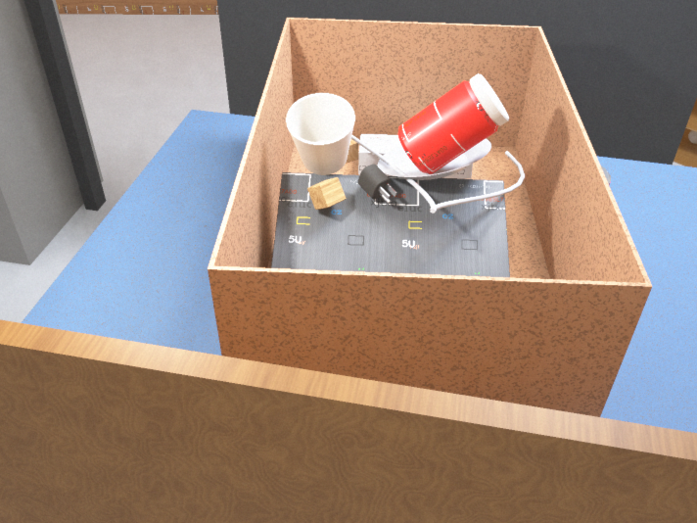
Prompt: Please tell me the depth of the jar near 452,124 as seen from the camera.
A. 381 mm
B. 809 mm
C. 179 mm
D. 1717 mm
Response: B. 809 mm

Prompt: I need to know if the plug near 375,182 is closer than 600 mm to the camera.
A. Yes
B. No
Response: B. No

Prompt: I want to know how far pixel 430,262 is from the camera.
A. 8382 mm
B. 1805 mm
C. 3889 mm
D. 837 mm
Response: D. 837 mm

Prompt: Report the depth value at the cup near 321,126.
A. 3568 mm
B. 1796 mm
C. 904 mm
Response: C. 904 mm

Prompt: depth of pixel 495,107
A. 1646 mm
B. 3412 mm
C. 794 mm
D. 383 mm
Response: C. 794 mm

